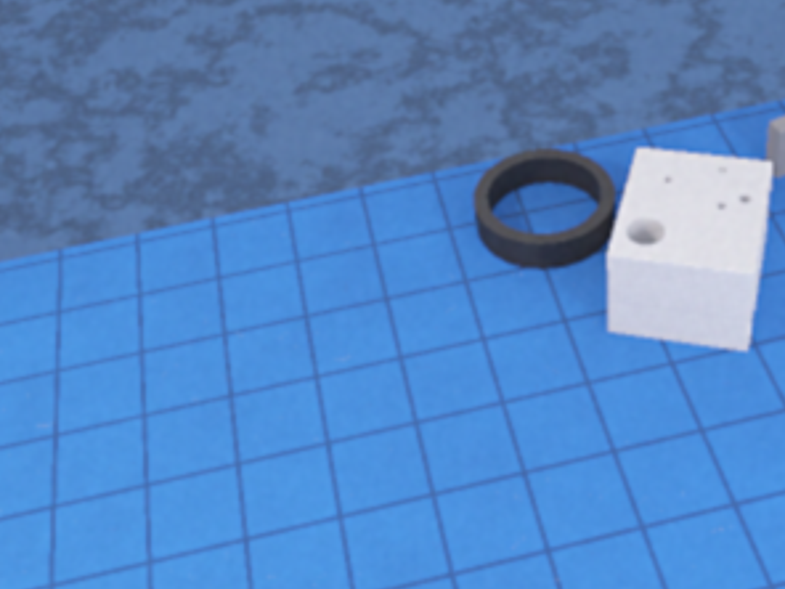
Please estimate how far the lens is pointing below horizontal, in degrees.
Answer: 45
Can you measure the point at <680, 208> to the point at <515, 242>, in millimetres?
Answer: 114
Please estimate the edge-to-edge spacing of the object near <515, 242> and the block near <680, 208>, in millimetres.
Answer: 14
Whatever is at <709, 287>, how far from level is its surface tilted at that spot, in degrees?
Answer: 90
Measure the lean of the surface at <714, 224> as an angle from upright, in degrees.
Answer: 89
